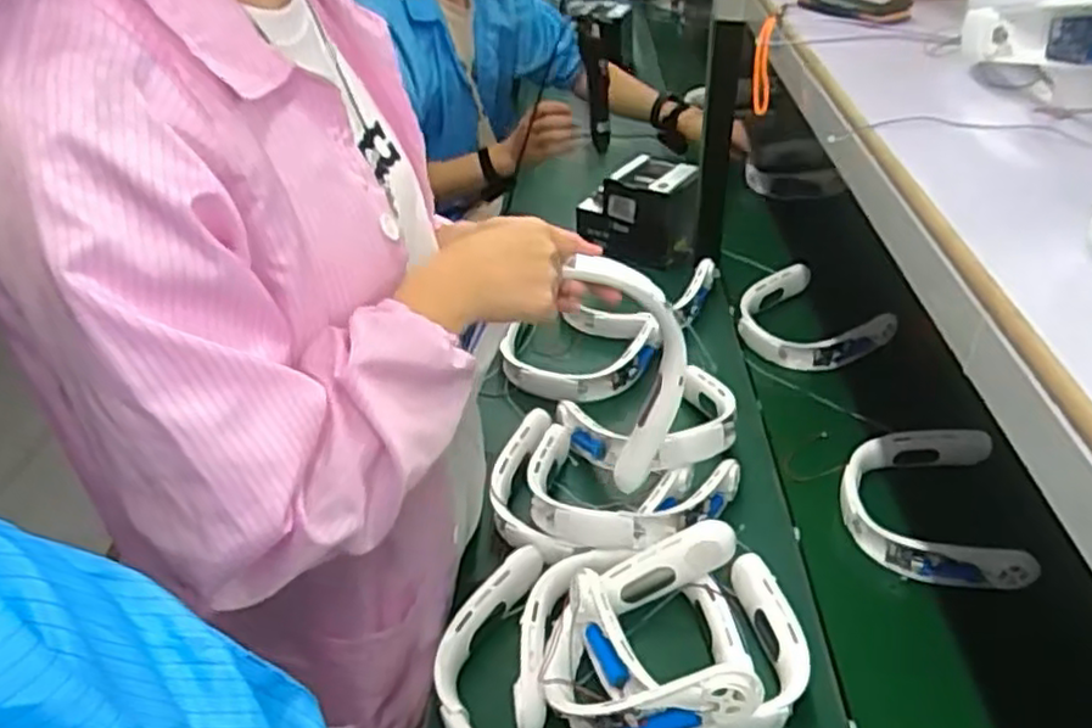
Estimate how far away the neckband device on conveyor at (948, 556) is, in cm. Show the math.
Edges: (853, 452), (1039, 576)
True size ≈ 27.8 cm
Size in pixels = √((1039 − 853)² + (576 − 452)²) = 224 px
Focal length ≈ 810 px
Depth = focal length × true size / size in pixels = 810 × 27.8 / 224 = 100.5 cm
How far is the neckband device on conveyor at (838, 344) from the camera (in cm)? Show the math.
Edges: (746, 289), (866, 356)
True size ≈ 22.1 cm
Size in pixels = √((866 − 746)² + (356 − 289)²) = 137 px
Depth = focal length × true size / size in pixels = 810 × 22.1 / 137 = 130.7 cm
